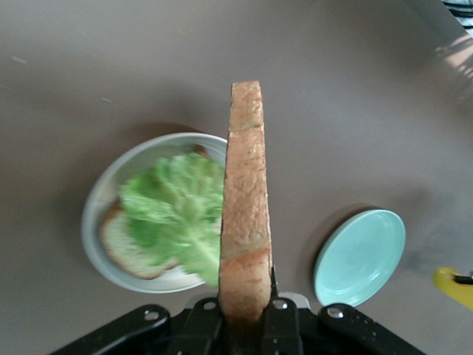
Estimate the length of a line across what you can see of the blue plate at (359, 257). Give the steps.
Real span: about 20.0 cm
Edges: (324, 305), (393, 212)
Apparent span = sqrt((393 - 324)^2 + (305 - 212)^2) = 116 px
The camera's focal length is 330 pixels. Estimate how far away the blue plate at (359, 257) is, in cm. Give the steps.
Depth = focal length * real span / apparent span = 330 * 20.0 / 116 = 56.9 cm
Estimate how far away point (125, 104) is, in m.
0.320
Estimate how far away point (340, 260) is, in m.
0.562
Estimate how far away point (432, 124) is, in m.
0.569
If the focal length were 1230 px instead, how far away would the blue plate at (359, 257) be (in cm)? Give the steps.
Depth = focal length * real span / apparent span = 1230 * 20.0 / 116 = 212.1 cm
